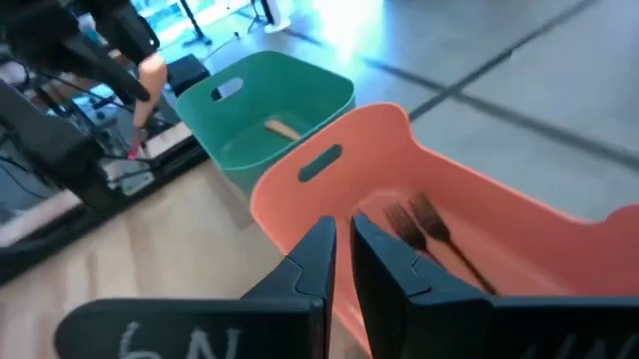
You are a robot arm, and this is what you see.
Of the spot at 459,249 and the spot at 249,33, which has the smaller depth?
spot at 459,249
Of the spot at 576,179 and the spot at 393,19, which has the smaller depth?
spot at 576,179
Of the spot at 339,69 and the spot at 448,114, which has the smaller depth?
spot at 448,114
